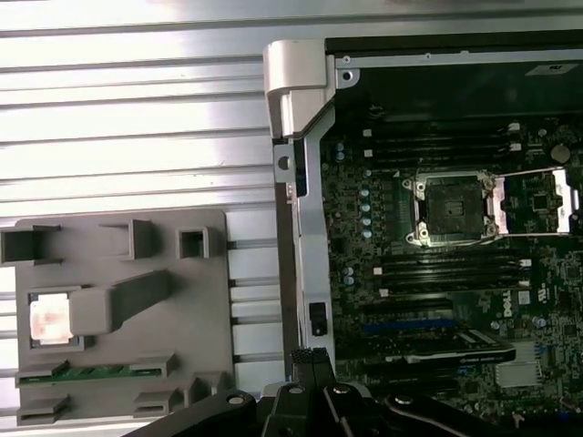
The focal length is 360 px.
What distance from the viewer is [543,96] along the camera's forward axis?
310 mm

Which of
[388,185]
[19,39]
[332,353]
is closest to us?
[332,353]

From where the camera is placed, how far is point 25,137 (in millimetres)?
381

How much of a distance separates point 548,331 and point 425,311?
0.428 feet

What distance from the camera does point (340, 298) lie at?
0.36m

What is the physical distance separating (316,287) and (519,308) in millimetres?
273

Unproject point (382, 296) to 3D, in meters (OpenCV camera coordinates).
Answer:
(0.088, 0.071, 0.344)

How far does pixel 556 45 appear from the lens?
0.22 meters

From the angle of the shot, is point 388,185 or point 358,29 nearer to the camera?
point 388,185

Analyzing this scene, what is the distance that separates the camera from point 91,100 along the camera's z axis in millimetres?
384

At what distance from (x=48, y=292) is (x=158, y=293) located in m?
0.11

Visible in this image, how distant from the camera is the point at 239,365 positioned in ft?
1.24

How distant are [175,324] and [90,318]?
146 mm

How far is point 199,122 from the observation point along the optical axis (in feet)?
1.26

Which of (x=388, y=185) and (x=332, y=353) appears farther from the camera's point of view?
(x=388, y=185)

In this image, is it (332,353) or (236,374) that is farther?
(236,374)

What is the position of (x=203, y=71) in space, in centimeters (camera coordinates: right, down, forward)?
(-9.3, -16.2, 38.7)

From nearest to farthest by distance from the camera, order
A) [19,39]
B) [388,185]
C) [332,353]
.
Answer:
[332,353] < [388,185] < [19,39]

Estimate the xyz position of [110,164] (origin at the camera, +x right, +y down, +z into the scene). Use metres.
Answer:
(-0.190, -0.062, 0.382)

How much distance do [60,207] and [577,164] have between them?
54.4cm

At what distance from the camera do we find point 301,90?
0.22m

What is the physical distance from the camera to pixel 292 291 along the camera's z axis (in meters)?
0.36

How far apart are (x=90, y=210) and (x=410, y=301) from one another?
13.56 inches
